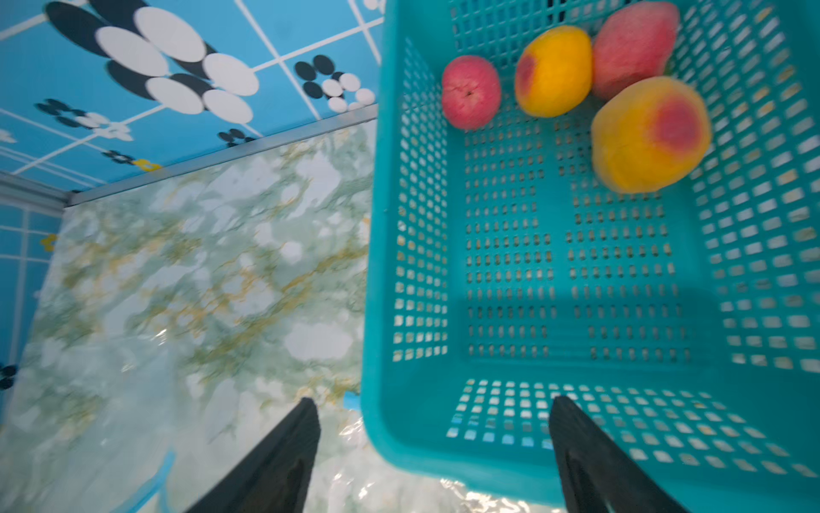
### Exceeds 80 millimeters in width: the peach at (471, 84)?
no

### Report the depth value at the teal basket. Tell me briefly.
I'd say 251 millimeters.

